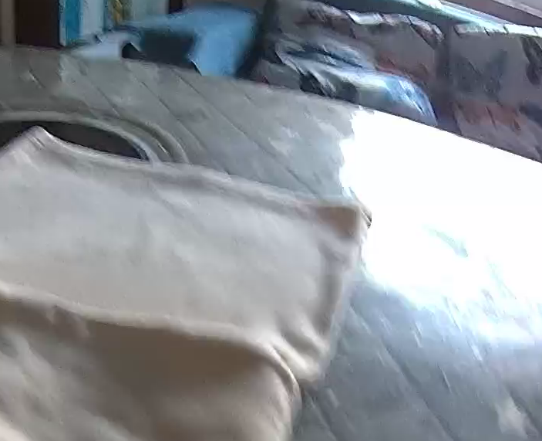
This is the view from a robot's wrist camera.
(1) Order the spot at pixel (295, 11) and the spot at pixel (382, 232) by distance to the camera: which is closest?
Solution: spot at pixel (382, 232)
(2) So how far is the spot at pixel (295, 11) from the spot at pixel (82, 72), in metres? Number only.
Solution: 1.449
(3) camera to the spot at pixel (456, 100) distance pls
Report lengths in metres. Number only.
Solution: 1.903
(4) Between the spot at pixel (506, 176) and the spot at pixel (412, 195), which is further from where the shot was taken?
Solution: spot at pixel (506, 176)
(5) The spot at pixel (483, 222) is it farther from camera than the spot at pixel (82, 72)?
Solution: No.
